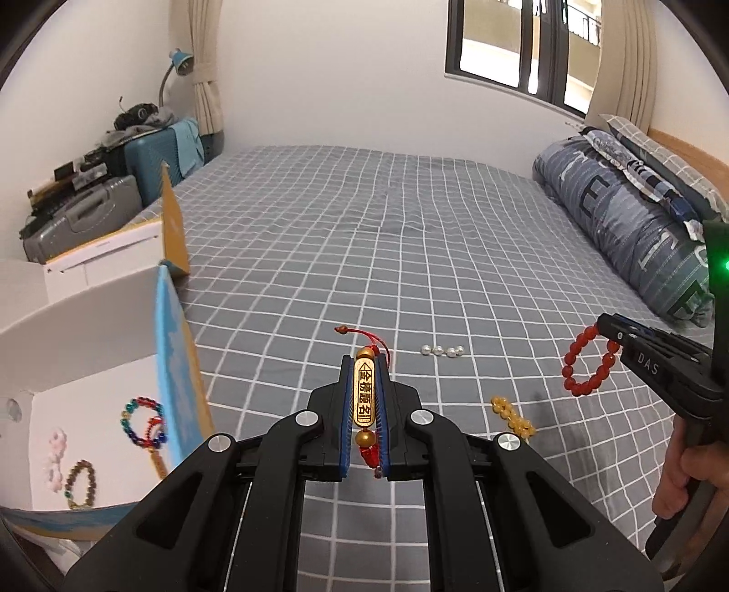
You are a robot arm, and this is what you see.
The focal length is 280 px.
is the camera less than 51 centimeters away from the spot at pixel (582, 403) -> Yes.
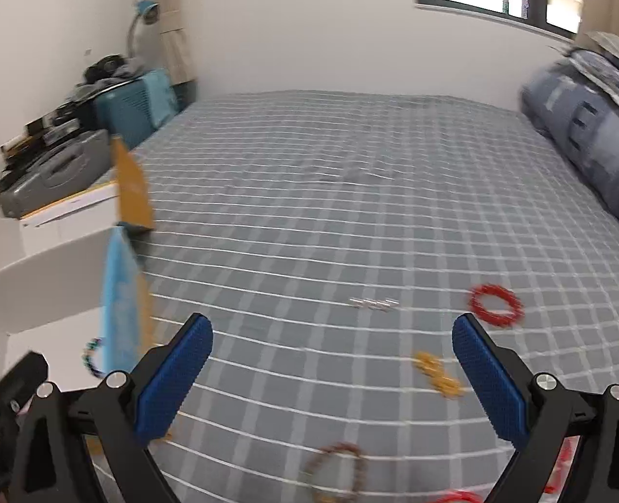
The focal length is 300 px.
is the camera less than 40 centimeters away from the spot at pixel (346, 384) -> Yes.
